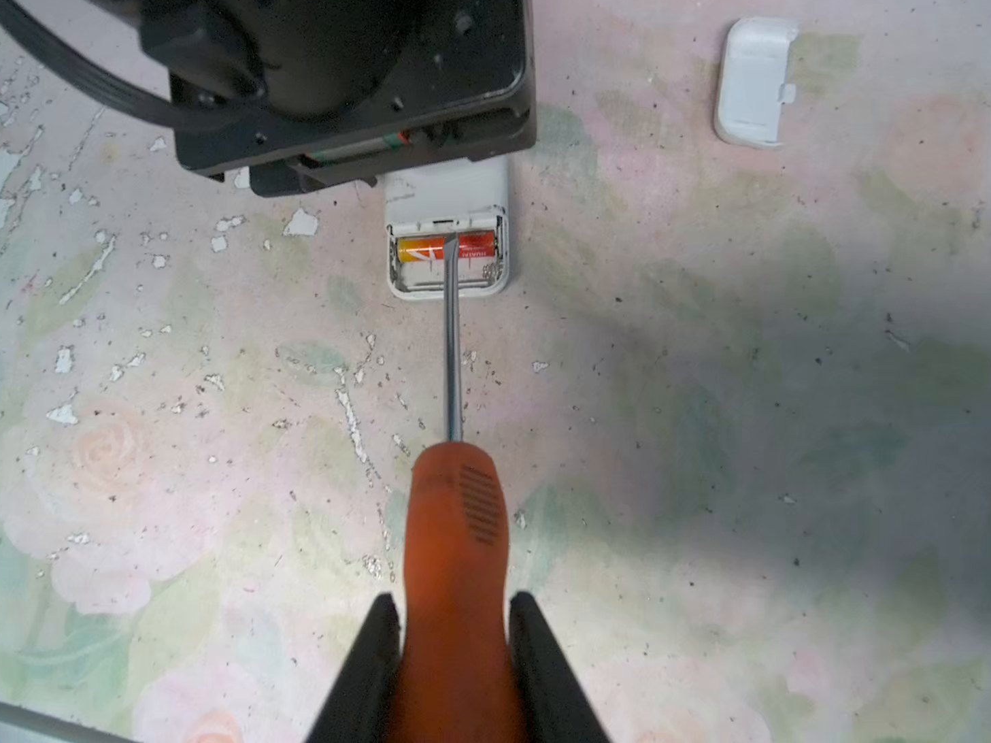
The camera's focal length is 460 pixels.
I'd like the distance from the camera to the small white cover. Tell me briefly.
The small white cover appears at a camera distance of 0.211 m.
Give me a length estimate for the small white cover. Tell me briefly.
In real life, the small white cover is about 0.056 m long.
